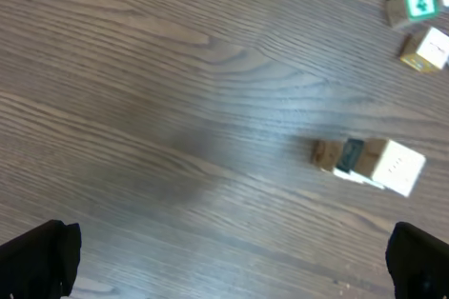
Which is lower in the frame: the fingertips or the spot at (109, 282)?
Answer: The spot at (109, 282) is lower in the frame.
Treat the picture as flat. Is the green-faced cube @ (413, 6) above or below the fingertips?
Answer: The green-faced cube @ (413, 6) appears above the fingertips in the picture.
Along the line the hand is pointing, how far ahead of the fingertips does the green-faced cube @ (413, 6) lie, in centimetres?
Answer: It's 25.2 centimetres.
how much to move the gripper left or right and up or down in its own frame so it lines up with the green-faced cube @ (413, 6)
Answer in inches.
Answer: Shift 7.3 inches right and 1.9 inches up.
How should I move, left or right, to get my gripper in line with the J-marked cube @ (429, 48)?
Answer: Right for the J-marked cube @ (429, 48).
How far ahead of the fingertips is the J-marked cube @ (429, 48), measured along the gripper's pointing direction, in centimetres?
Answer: I'd say 23.7 centimetres.
